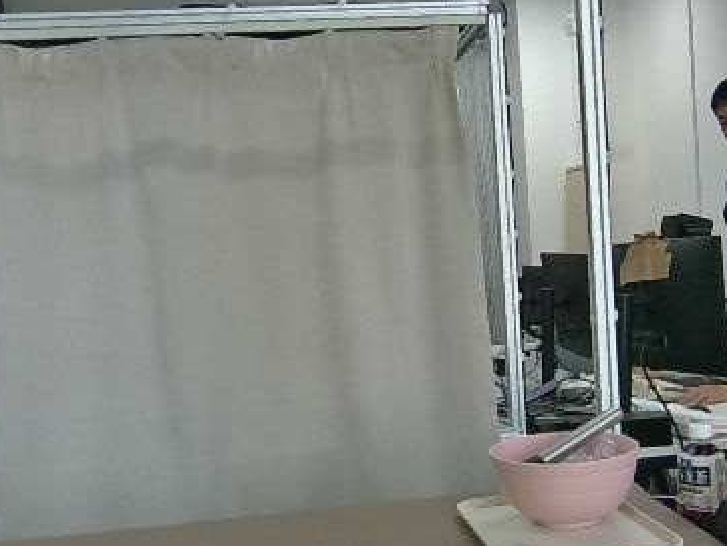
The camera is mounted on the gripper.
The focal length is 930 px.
depth reading for the spot at (450, 325) (m) = 2.01
the spot at (276, 135) camera depth (m) = 1.99
depth to the spot at (182, 210) (m) = 1.96
straight-line distance the spot at (359, 97) to the spot at (182, 210) (m) = 0.44
range to the spot at (53, 432) (m) = 1.94
camera-to-spot at (79, 514) distance (m) = 1.93
distance the spot at (276, 135) to the spot at (53, 432) (m) = 0.76
distance the spot at (450, 325) to the spot at (79, 514) (m) = 0.86
